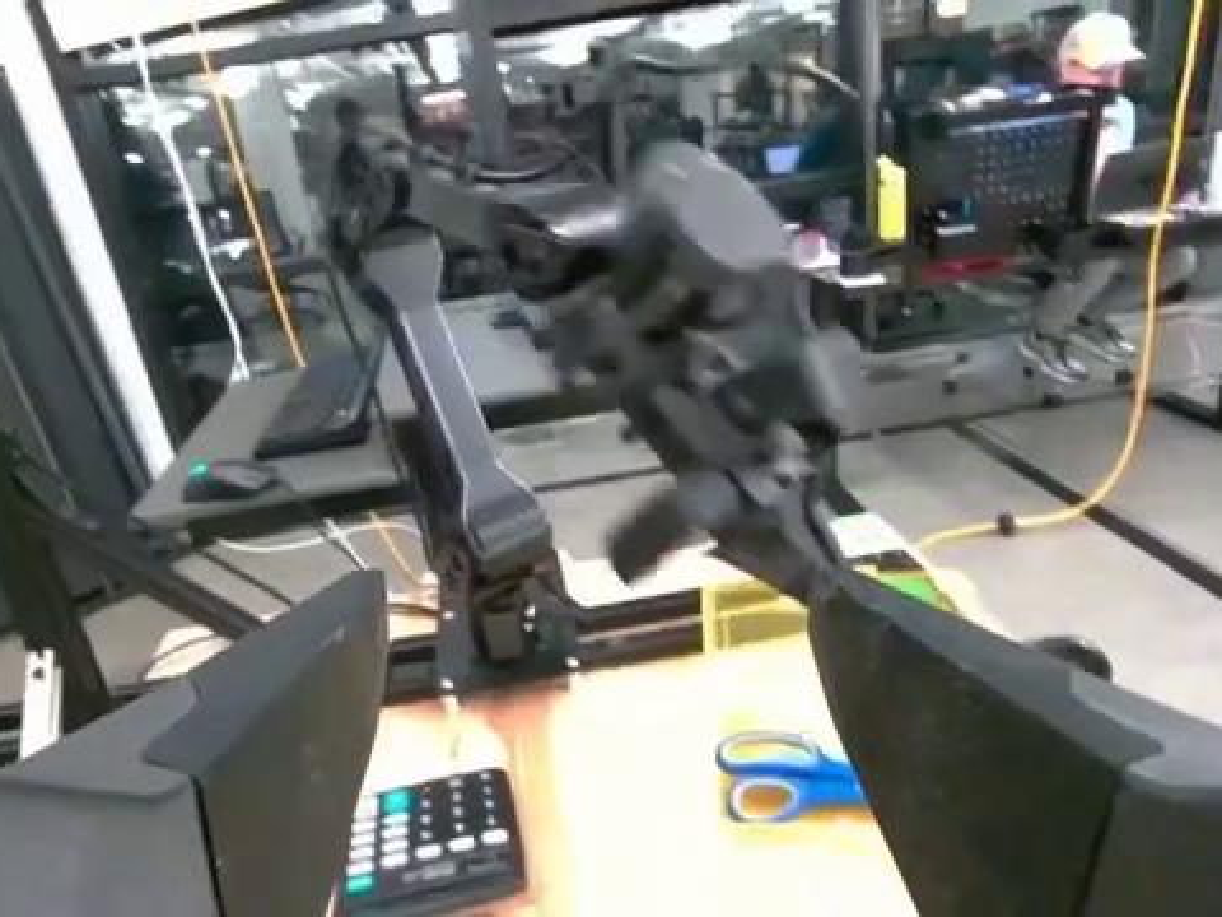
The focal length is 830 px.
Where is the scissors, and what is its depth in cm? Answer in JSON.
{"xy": [795, 780], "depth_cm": 54.4}
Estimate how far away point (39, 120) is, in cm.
302.4
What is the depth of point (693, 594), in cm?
76.3
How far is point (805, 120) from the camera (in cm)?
343.6
